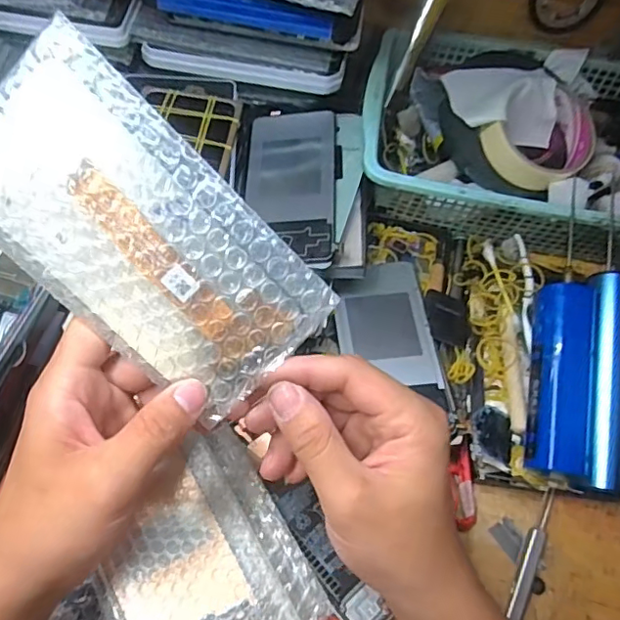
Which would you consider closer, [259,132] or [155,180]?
[155,180]

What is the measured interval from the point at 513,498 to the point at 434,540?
0.534ft

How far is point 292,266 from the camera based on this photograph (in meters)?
0.257

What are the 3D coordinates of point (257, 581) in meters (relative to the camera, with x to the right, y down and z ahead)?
(-0.030, 0.155, 0.298)

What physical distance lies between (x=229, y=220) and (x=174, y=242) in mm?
26

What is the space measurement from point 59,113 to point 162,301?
89 millimetres

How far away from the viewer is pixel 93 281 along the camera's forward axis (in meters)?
0.242

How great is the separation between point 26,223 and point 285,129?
28.3cm

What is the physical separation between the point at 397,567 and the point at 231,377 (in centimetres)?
11.5

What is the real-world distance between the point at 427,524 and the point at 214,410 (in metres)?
0.113

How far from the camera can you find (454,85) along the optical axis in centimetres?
46.6

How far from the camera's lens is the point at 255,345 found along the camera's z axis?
0.847 feet

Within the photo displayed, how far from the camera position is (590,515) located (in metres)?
0.378

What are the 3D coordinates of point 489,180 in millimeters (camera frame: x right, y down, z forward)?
(143, -103, 469)

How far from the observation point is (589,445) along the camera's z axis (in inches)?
14.51

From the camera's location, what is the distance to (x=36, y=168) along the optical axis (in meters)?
0.231

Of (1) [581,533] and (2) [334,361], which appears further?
(1) [581,533]

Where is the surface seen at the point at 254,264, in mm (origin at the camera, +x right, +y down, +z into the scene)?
(-26, -20, 253)

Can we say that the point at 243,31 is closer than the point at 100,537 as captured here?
No

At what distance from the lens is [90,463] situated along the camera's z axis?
0.716 feet

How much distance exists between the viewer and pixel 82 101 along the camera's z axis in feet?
0.751

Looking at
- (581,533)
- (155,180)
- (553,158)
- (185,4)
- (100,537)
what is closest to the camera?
(100,537)

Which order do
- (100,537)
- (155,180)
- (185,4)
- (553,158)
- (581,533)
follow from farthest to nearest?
(553,158), (185,4), (581,533), (155,180), (100,537)
